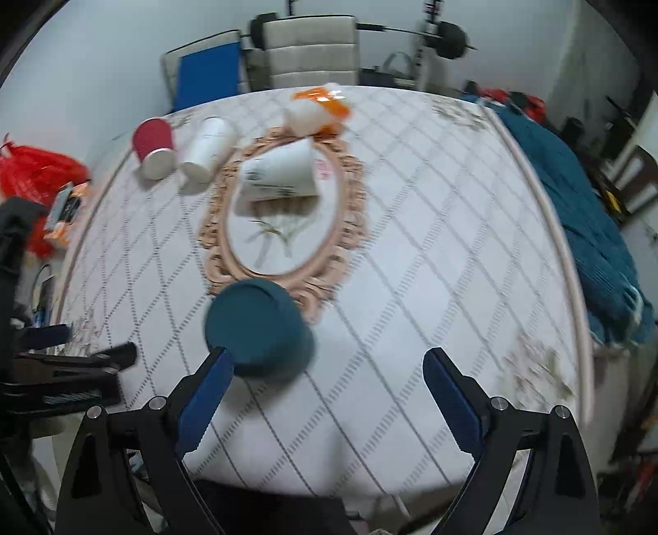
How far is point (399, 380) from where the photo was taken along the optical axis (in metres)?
0.202

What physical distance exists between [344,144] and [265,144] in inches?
4.59

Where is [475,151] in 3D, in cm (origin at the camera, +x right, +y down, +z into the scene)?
(24.4, -20.9, 32.4)

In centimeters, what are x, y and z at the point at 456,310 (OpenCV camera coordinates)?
(12.8, 3.1, 22.5)

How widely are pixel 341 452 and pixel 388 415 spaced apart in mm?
51

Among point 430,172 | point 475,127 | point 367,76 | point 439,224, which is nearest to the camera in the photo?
point 439,224

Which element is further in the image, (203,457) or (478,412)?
(203,457)

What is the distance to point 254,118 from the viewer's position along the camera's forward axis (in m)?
0.365

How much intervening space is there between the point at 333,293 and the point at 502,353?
7.32 inches

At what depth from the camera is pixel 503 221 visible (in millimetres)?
268

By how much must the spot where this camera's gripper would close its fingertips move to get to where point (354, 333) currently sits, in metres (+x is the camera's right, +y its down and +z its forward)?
(0.024, 0.011, 0.092)

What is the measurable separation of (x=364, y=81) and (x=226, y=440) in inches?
78.97

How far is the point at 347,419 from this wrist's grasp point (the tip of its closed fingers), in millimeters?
103

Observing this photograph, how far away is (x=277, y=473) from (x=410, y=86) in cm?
238.7

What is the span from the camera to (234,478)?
166mm

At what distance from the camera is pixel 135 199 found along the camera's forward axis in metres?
0.306

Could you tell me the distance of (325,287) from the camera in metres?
0.239

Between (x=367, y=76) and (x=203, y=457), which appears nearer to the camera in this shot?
(x=203, y=457)

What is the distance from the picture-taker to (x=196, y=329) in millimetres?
225

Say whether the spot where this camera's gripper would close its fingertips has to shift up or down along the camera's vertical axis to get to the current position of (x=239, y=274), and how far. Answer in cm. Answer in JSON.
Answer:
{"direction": "up", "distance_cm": 4.2}

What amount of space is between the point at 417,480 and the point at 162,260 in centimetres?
35.6

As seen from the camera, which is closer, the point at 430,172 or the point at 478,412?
the point at 478,412

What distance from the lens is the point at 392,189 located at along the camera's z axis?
0.941 feet

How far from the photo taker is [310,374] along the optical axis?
0.207 m

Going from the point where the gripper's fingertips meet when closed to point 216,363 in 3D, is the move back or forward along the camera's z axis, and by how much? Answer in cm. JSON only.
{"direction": "back", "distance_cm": 2.6}

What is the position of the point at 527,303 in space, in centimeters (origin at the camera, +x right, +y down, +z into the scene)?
(23.1, 2.8, 22.3)

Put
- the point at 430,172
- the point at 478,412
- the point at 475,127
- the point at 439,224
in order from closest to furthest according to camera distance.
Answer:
the point at 478,412, the point at 439,224, the point at 430,172, the point at 475,127
